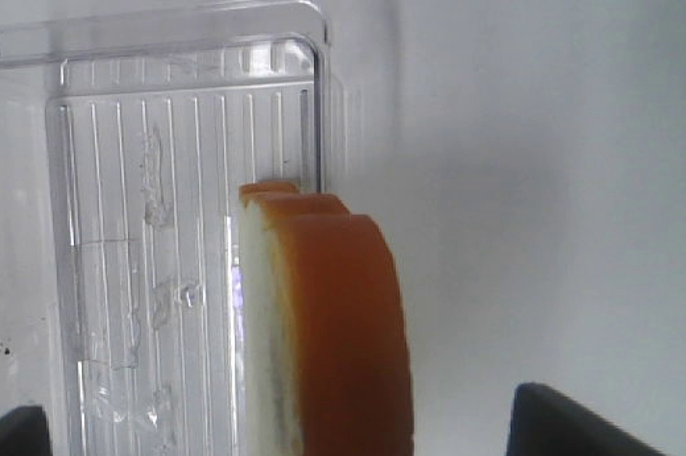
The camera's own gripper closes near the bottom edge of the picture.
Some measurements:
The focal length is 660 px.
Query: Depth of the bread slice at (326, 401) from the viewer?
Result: 109 millimetres
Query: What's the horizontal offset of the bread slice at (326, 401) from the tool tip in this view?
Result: 9 millimetres right
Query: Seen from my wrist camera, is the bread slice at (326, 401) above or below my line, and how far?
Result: 13 millimetres up
